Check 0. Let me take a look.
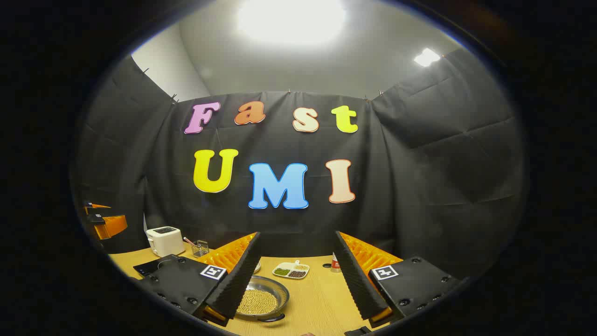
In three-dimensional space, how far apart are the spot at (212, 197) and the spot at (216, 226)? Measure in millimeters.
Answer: ~212 millimetres
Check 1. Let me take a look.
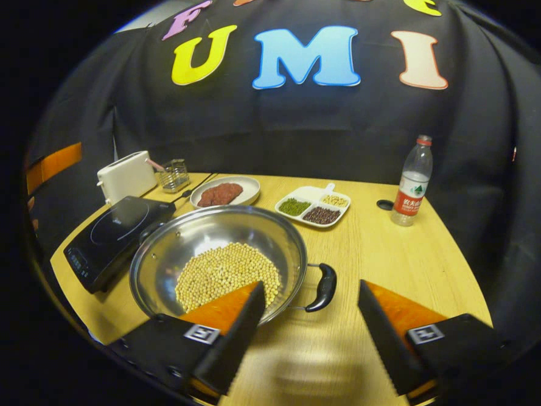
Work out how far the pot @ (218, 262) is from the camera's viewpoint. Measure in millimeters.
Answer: ~317 millimetres
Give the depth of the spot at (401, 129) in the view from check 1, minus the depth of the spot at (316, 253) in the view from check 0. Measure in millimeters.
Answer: -321 millimetres
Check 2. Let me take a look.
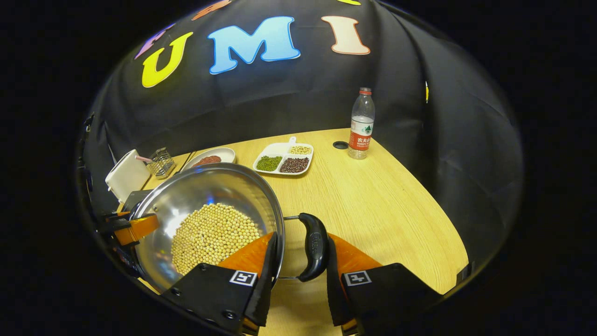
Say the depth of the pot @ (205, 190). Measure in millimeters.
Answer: ~224 millimetres
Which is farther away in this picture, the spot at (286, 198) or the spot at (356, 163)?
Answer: The spot at (356, 163)
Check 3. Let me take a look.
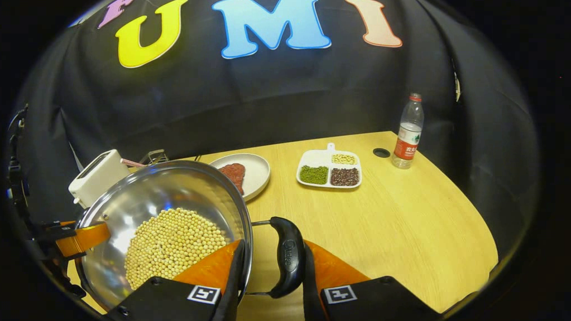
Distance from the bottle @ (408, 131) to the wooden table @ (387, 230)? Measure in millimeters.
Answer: ~274 millimetres
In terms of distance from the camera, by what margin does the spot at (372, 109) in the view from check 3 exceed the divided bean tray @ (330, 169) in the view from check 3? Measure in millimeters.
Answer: ~153 millimetres
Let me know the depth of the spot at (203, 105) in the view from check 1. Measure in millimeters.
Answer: ~662 millimetres
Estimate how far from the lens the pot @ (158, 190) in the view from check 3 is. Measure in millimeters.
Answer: ~212 millimetres
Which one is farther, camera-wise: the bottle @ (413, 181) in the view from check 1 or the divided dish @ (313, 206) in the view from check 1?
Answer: The divided dish
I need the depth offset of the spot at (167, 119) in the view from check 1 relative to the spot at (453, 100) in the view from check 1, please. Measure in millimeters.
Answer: ~423 millimetres
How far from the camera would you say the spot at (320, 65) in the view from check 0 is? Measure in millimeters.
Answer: ~1593 millimetres
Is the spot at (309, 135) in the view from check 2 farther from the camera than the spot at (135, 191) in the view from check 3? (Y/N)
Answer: Y
